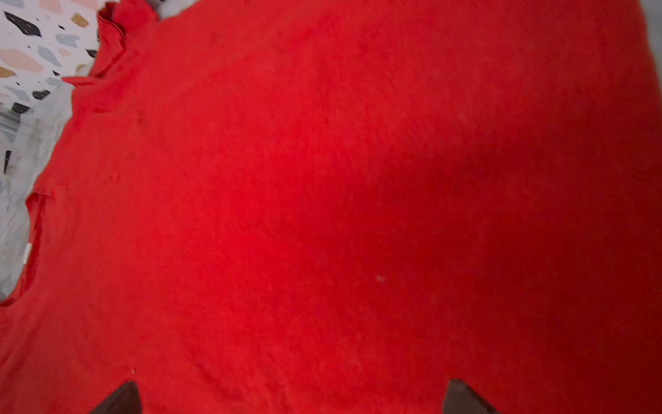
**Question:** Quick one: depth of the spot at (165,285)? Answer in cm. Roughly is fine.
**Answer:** ~23 centimetres.

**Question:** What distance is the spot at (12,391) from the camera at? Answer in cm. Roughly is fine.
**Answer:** ~29 centimetres.

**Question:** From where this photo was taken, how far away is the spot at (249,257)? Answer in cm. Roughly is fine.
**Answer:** ~20 centimetres.

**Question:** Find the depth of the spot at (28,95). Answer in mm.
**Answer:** ~539 millimetres.

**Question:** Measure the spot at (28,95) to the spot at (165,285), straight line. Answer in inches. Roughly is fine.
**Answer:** ~24 inches.

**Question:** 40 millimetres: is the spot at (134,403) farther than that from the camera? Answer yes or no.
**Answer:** Yes.

